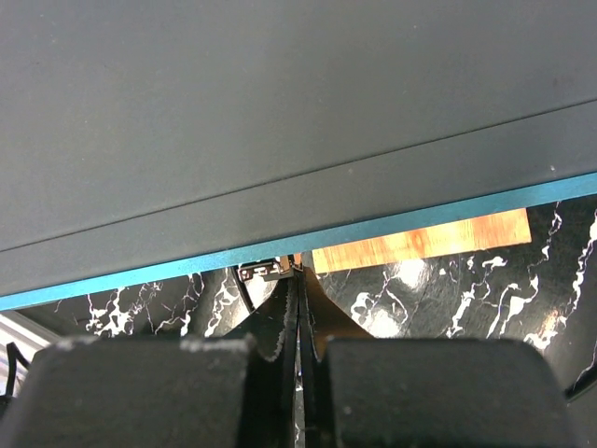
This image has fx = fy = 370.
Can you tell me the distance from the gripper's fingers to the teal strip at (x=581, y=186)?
98 mm.

